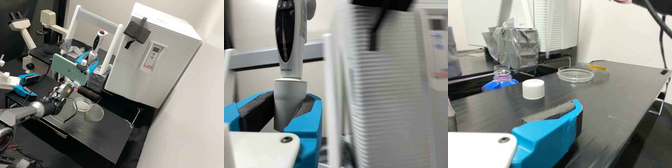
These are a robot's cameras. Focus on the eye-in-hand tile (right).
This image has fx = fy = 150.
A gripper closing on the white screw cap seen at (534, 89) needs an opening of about 39mm.
